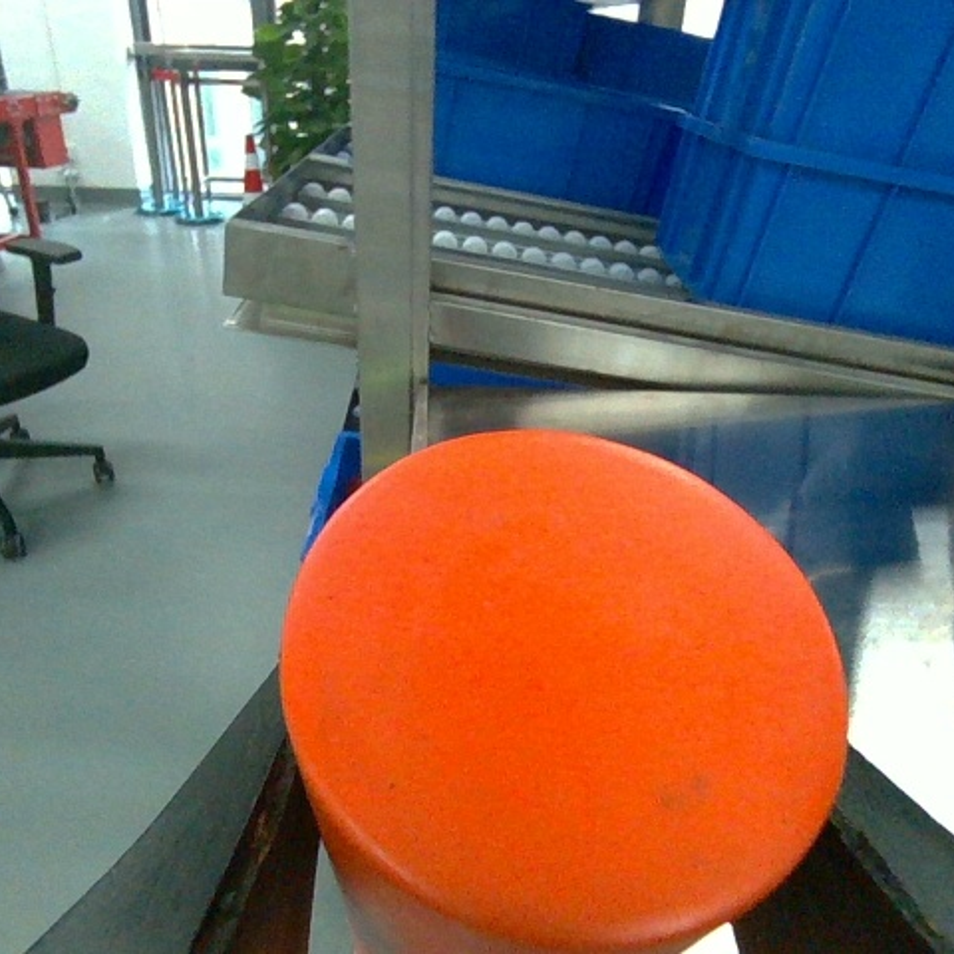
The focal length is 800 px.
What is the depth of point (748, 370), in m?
0.755
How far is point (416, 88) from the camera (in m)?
0.622
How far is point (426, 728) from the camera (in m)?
0.062
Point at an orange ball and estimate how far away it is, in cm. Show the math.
Pixel: (561, 658)
Endpoints: (283, 691), (845, 691)
Apparent span = 845 - 283 = 562 px
Real span ≈ 4.6 cm
Distance = focal length × real span / apparent span = 800 × 4.6 / 562 = 6.5 cm
